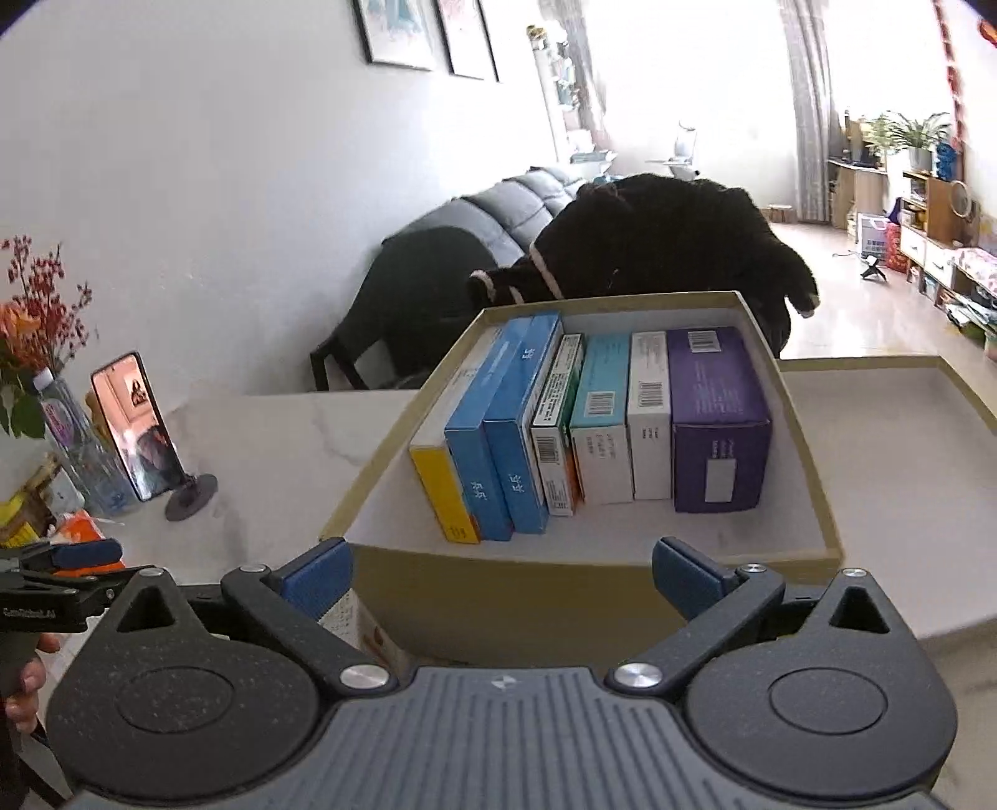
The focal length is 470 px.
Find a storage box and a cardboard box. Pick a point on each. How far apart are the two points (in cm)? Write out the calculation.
Storage box: at (552, 442), depth: about 31.2 cm
Cardboard box: at (721, 420), depth: about 27.3 cm
Offset across the image: about 10.6 cm
Depth offset = 31.2 - 27.3 = 3.9 cm
Distance = sqrt(offset across the image^2 + depth offset^2) = sqrt(10.6^2 + 3.9^2) = 11.3 cm
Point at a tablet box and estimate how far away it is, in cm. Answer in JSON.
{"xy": [510, 412], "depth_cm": 29.4}
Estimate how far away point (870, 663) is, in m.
0.049
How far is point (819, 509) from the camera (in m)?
0.170
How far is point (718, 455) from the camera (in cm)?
28.4
